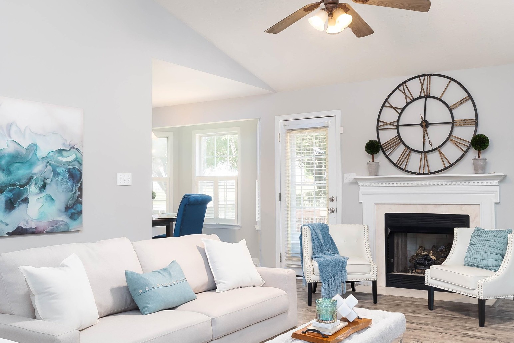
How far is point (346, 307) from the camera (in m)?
2.525
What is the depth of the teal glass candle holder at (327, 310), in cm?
240.4
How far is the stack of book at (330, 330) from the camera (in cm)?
237.5
